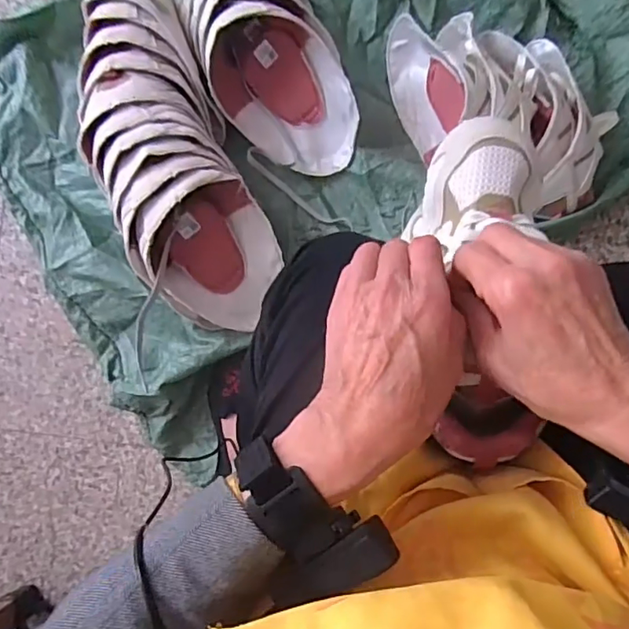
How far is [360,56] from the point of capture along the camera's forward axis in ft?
2.489

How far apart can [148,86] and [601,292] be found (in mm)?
567

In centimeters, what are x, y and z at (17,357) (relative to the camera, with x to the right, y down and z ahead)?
(-39.5, 6.1, 74.0)

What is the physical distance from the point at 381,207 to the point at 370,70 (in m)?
0.185

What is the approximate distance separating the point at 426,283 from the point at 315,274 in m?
0.100

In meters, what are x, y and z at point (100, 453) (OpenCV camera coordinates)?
(-0.286, 0.190, 0.728)

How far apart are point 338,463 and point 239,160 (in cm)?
54.4

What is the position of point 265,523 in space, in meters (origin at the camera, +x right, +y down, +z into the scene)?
(-0.024, 0.102, 0.255)

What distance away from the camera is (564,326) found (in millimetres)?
272

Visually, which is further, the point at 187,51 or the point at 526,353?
the point at 187,51

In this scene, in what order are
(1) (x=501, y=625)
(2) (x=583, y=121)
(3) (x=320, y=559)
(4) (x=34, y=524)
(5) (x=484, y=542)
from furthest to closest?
(4) (x=34, y=524) → (2) (x=583, y=121) → (5) (x=484, y=542) → (3) (x=320, y=559) → (1) (x=501, y=625)

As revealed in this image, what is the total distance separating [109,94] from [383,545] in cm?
59.4

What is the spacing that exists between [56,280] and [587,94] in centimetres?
72.8

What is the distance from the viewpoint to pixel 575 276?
27.4cm

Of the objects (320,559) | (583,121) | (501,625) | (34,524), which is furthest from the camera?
(34,524)

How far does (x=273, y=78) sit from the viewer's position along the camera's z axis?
721 mm

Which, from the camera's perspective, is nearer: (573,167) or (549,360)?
(549,360)

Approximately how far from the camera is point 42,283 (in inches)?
29.36

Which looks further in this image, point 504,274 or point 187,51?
point 187,51

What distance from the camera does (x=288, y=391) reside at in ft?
1.183

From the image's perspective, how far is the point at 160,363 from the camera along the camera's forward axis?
2.299 ft

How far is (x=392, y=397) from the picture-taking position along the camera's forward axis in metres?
0.275

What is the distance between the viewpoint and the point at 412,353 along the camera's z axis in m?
0.280
